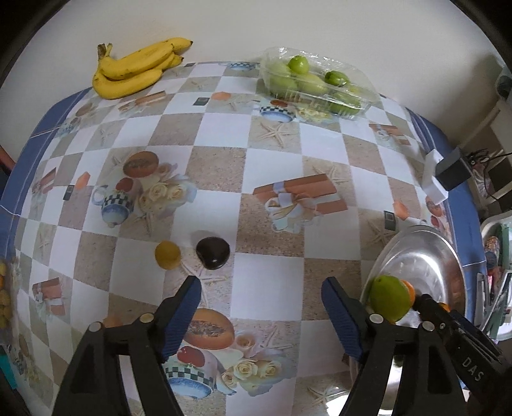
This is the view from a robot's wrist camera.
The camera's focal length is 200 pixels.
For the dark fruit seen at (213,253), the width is 2.8 cm.
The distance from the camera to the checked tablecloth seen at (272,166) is 21.5 cm.
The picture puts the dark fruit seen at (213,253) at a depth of 16.0 cm.
